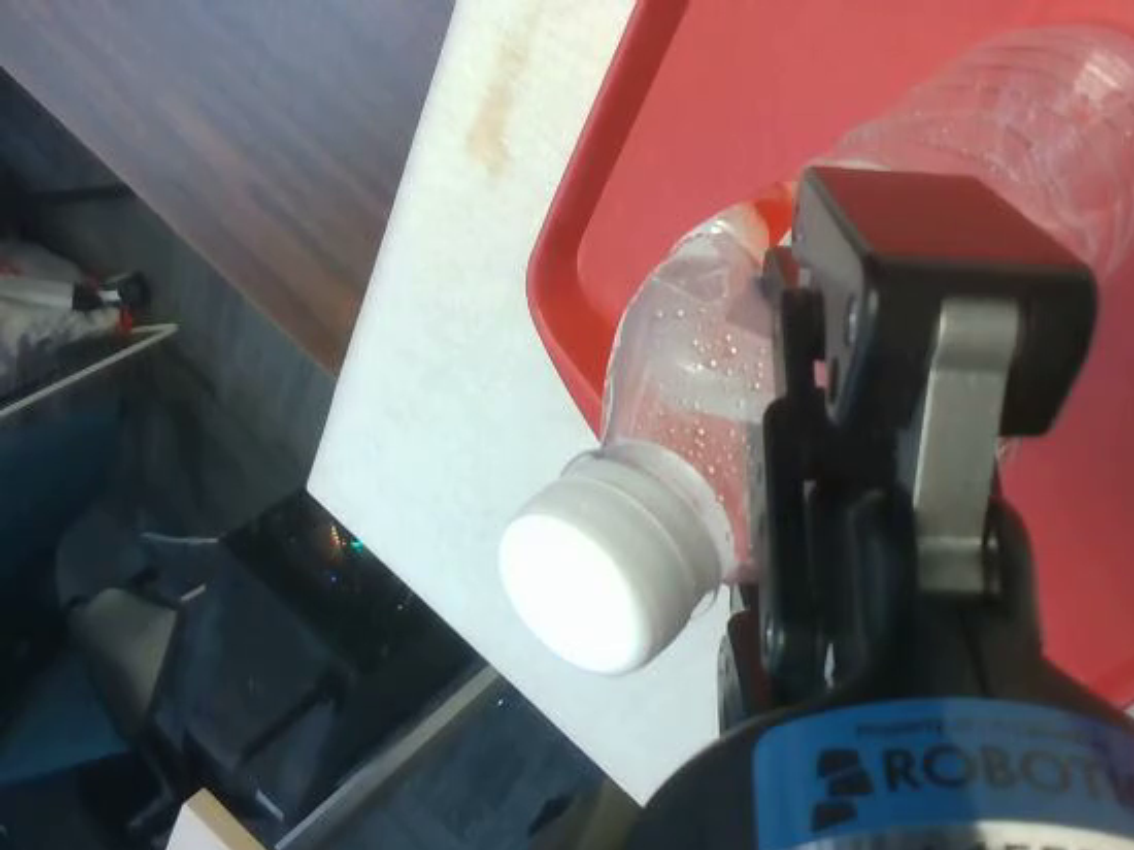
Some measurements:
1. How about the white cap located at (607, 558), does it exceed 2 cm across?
Yes.
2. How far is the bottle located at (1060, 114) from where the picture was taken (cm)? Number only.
29.0
